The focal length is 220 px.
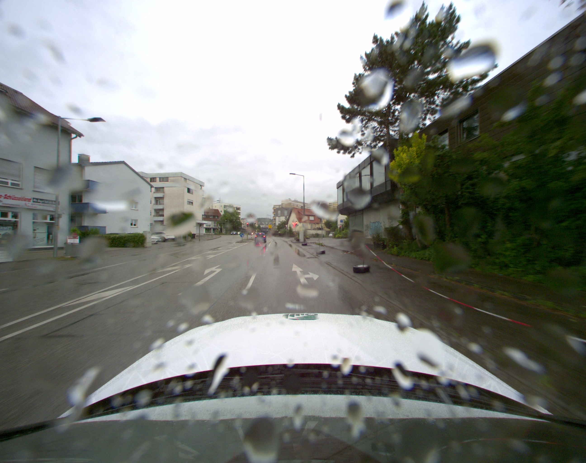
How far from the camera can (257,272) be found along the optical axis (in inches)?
318

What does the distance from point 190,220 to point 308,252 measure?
154 ft

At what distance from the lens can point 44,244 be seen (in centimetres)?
1623

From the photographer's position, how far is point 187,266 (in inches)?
377

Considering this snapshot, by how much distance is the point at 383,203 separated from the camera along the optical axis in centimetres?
1876

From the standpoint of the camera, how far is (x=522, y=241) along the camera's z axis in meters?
6.32

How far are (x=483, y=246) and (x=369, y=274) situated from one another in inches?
181

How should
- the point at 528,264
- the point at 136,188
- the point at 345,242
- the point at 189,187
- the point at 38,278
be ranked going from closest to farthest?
the point at 528,264 → the point at 38,278 → the point at 345,242 → the point at 136,188 → the point at 189,187

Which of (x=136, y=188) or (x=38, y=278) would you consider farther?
(x=136, y=188)

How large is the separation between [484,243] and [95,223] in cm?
3709

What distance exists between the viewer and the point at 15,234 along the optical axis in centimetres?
1477

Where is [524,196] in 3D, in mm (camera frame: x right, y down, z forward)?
(6284, -923, 6069)

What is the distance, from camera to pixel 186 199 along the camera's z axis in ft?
172

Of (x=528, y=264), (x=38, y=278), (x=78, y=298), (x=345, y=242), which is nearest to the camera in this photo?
(x=78, y=298)

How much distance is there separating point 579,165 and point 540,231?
3747mm

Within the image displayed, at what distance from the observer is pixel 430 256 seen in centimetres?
955

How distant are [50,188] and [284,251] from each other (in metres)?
18.1

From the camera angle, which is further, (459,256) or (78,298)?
(459,256)

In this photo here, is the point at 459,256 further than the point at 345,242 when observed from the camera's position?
No

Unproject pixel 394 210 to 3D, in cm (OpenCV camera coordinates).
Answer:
(754, -149, 1702)

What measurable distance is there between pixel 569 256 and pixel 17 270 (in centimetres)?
1971

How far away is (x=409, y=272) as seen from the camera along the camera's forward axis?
740 centimetres

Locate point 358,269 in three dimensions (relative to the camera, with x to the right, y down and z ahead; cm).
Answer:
(217, 137, 768)
